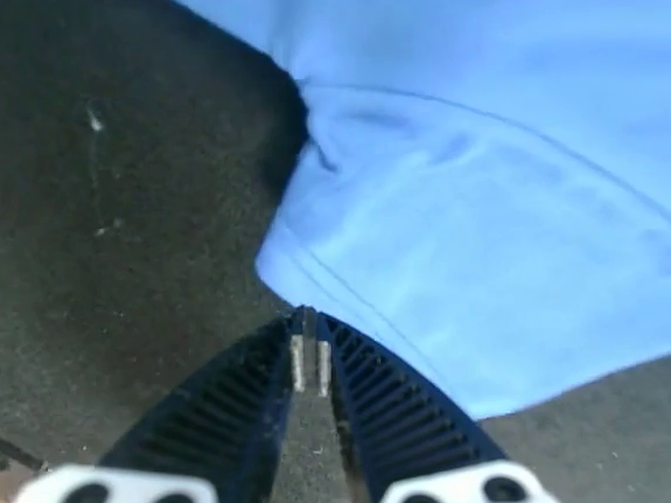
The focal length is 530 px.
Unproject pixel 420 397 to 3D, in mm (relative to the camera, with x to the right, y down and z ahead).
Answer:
(16, 27, 98)

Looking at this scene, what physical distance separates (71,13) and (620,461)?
0.247 metres

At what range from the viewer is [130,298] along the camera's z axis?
0.625 feet

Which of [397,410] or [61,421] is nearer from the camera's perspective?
[397,410]

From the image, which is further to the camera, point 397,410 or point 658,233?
point 658,233

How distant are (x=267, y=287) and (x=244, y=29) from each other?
8.4cm

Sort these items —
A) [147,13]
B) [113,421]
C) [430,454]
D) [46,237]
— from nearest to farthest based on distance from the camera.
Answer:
[430,454], [147,13], [46,237], [113,421]

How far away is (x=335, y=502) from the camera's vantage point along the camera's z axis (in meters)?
0.243

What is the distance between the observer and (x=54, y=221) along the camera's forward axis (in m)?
0.176

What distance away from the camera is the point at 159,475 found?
7.9 cm

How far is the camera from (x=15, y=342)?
20.7 centimetres

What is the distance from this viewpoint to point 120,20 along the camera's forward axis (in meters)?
0.141

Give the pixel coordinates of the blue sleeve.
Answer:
[466, 260]

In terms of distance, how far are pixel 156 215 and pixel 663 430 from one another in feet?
0.659

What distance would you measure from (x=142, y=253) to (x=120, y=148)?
38 mm

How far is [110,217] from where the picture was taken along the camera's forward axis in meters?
0.174

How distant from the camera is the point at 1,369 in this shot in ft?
0.704

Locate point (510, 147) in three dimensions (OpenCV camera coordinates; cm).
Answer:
(4.6, -2.7, 14.0)
